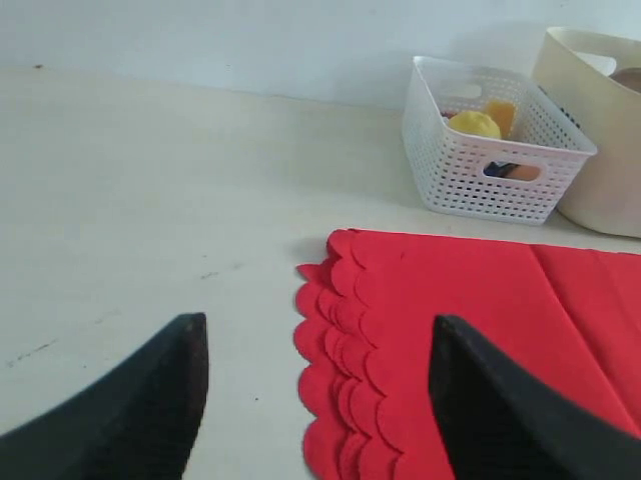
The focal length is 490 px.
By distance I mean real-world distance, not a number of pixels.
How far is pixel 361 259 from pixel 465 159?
14.2 centimetres

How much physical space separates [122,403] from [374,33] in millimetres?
611

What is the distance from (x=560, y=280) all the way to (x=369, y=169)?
0.220 metres

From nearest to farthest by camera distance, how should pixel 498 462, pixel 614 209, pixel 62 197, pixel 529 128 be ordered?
pixel 498 462, pixel 62 197, pixel 614 209, pixel 529 128

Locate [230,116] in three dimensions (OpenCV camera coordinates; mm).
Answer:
(-106, -123, 596)

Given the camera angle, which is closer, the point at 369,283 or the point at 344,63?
the point at 369,283

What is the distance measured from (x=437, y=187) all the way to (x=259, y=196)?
171 millimetres

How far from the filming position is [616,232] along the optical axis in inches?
19.92

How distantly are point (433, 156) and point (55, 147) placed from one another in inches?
14.41

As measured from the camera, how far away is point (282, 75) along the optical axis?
0.645m

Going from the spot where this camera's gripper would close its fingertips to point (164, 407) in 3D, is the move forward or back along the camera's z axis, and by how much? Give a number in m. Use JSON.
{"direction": "back", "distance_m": 0.030}

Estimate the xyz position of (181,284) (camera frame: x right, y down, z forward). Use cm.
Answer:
(-10.0, 4.9, 36.1)

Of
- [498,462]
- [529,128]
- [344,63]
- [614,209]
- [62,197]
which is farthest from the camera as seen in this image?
[344,63]

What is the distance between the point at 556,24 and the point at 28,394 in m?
0.677

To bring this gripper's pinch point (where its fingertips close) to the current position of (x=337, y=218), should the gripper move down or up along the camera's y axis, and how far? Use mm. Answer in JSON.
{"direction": "up", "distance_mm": 31}

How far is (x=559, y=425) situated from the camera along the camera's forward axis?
0.073 meters

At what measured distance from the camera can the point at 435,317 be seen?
1.198ft

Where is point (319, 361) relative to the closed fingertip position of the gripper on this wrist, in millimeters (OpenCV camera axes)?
(-1, 62, 203)

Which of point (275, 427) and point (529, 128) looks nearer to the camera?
point (275, 427)

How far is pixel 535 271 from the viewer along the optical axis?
1.389ft

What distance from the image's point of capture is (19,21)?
58.4 cm

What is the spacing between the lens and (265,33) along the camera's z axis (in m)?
0.612

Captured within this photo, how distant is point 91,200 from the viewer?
1.393 ft

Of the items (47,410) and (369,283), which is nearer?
(47,410)

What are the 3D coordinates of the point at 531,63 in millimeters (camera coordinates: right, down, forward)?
(283, -206, 661)

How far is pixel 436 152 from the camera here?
0.469 metres

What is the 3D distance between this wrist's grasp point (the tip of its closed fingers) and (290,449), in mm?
184
